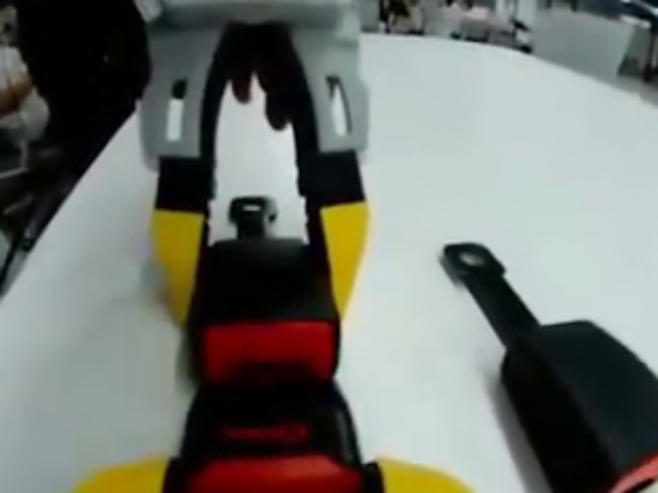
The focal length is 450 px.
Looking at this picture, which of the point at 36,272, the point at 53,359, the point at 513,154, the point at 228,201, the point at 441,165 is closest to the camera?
the point at 53,359

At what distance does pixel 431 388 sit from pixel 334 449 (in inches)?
2.60

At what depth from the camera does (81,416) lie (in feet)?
0.44

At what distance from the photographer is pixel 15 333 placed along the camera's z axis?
0.17 m

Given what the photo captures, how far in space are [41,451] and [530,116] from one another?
62.3 cm

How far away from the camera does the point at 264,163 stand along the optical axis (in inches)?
13.44

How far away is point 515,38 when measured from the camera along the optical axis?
468.6 cm

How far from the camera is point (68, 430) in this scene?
0.421 ft

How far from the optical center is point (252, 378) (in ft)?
0.44

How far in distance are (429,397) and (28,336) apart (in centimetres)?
17.4

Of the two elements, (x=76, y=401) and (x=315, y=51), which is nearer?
(x=76, y=401)

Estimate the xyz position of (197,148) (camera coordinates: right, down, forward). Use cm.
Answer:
(-5.1, -3.9, 16.8)

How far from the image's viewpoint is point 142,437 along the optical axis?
0.431ft

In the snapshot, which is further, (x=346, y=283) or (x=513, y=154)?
(x=513, y=154)

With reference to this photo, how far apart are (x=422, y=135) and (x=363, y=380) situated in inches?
12.28

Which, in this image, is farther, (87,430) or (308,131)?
(308,131)

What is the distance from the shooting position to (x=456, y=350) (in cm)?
17.8

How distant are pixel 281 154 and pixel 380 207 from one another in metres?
0.11

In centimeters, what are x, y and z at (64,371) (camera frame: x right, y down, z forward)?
(-10.5, 5.0, 15.2)

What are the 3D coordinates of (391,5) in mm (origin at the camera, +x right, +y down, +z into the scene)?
(879, -3022, 5004)

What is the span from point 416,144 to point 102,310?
0.31m

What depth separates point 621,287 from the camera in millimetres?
223

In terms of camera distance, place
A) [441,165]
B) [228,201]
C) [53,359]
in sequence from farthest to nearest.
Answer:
[441,165], [228,201], [53,359]
